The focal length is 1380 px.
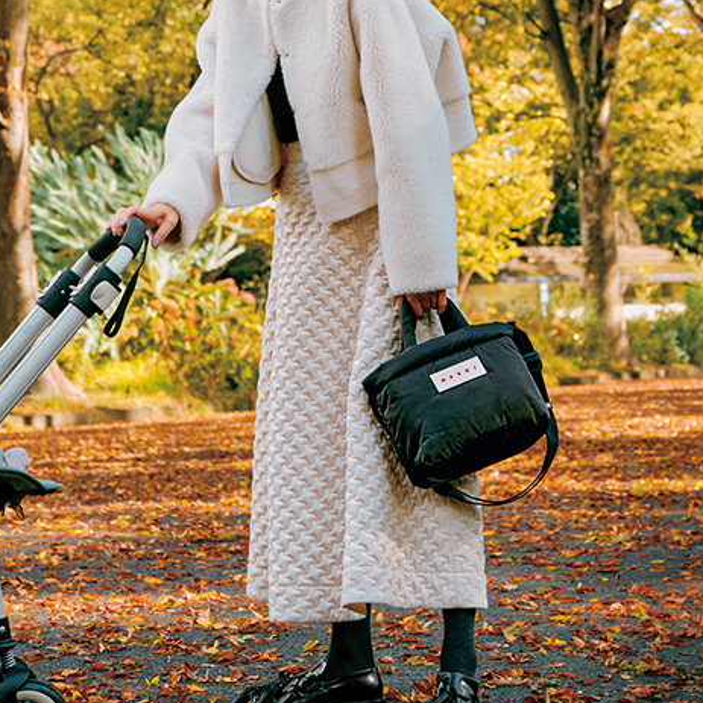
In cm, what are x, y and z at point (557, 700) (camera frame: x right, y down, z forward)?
(51, 86, 347)

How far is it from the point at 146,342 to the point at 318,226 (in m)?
13.2

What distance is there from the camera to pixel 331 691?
336cm

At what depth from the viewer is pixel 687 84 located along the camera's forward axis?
29.9 metres

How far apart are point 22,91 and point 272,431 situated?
11103 mm

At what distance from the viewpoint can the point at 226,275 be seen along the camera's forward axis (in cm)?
2291

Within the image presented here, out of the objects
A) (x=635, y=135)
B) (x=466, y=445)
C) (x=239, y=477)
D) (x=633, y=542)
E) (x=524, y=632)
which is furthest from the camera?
(x=635, y=135)

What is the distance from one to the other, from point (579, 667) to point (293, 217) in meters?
1.48

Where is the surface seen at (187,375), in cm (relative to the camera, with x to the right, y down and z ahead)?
(-191, 28, 1600)

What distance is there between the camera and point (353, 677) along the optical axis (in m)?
3.39

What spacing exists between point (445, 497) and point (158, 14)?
24280 mm

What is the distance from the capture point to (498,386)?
304 centimetres

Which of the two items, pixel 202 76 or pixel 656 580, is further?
pixel 656 580

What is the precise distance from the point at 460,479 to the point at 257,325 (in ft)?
44.0

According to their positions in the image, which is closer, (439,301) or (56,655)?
(439,301)

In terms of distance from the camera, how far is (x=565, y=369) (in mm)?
21136

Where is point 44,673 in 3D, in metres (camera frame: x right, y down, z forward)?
(-0.85, 0.89, 3.87)

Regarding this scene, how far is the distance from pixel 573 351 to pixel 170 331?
8160 mm

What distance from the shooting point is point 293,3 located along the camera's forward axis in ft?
10.9

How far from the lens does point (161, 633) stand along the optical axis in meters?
4.41

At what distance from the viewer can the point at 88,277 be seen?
299cm

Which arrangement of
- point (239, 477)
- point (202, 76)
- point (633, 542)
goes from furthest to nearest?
point (239, 477), point (633, 542), point (202, 76)

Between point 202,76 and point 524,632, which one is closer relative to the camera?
point 202,76
